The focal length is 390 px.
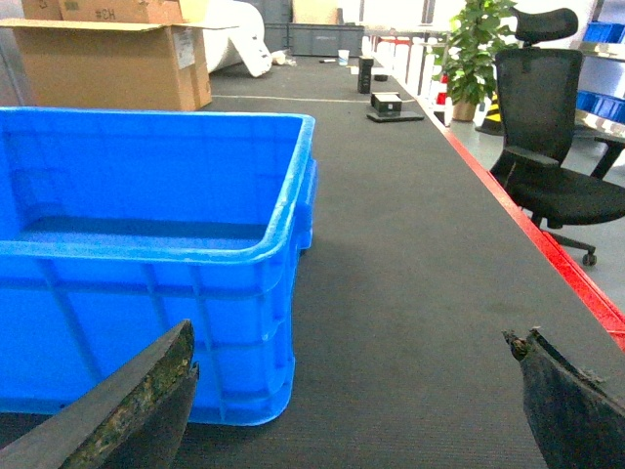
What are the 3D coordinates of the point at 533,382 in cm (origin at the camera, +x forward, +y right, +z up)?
(9.4, 5.1, -3.3)

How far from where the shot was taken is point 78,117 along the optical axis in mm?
497

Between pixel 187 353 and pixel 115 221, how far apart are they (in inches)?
21.57

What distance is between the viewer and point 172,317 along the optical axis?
0.25 m

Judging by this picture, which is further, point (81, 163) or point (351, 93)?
point (351, 93)

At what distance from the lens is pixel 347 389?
0.34 metres

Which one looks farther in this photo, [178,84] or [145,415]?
[178,84]

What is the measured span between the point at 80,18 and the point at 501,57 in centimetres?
151.0

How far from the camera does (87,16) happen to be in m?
1.04

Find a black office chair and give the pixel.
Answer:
[547, 127]

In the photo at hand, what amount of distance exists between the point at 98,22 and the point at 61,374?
1089mm

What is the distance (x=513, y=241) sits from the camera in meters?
0.58

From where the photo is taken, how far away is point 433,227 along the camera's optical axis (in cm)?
61.4

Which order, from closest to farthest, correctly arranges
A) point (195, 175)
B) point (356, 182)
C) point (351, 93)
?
point (195, 175) < point (356, 182) < point (351, 93)

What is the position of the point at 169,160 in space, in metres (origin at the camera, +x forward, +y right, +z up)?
(0.520, -0.198, 0.109)

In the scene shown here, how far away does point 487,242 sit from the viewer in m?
0.58

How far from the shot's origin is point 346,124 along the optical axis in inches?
43.48

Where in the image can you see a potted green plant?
(474,54)

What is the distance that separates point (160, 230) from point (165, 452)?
1.667 feet
